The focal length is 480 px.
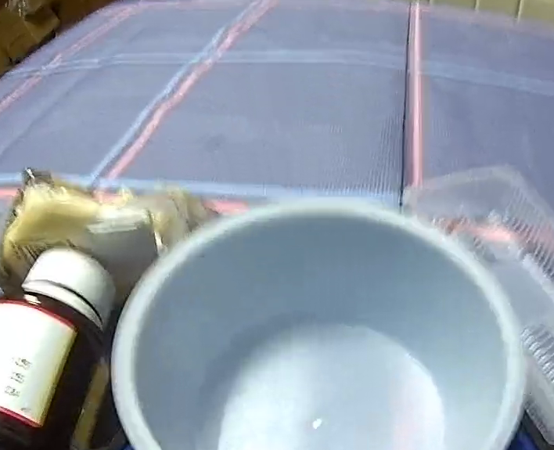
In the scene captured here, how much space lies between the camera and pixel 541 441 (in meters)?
0.082

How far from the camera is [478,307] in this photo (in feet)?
0.343

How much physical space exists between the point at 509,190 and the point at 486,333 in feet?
0.433

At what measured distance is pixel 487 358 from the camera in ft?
0.328

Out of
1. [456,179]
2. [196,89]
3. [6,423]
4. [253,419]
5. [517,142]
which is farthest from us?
[196,89]

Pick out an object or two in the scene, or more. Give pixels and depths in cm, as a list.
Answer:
- blue paper cup (318, 377): 12.6 cm
- bottle (25, 361): 10.7 cm

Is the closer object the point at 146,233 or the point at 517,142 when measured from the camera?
the point at 146,233

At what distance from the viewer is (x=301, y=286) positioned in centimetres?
13.1

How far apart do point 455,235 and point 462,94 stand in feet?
0.463

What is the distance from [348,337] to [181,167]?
13.8 cm

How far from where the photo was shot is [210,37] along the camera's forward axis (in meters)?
0.387

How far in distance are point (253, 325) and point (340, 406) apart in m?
0.033

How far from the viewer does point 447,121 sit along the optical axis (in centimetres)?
25.9

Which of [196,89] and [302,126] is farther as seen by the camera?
[196,89]

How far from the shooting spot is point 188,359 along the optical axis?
0.117 meters

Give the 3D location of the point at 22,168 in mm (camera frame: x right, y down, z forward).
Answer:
(-151, -37, 256)

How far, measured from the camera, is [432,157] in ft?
0.760

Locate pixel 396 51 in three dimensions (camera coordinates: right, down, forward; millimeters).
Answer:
(87, -134, 344)
